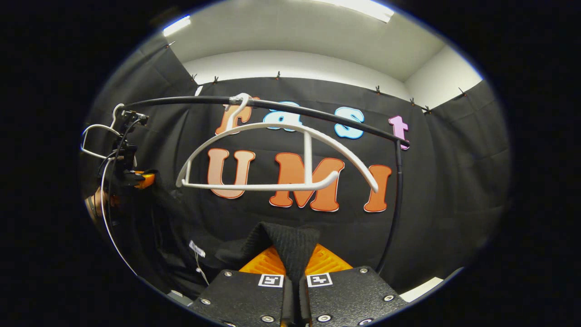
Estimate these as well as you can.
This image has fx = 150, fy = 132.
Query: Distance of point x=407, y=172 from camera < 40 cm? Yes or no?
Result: no
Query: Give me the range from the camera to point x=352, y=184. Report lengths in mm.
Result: about 756 mm
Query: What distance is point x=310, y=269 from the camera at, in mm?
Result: about 77 mm
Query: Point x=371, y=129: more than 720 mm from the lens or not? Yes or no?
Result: no
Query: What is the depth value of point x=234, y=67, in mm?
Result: about 1330 mm
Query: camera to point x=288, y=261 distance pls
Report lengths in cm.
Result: about 8.2 cm
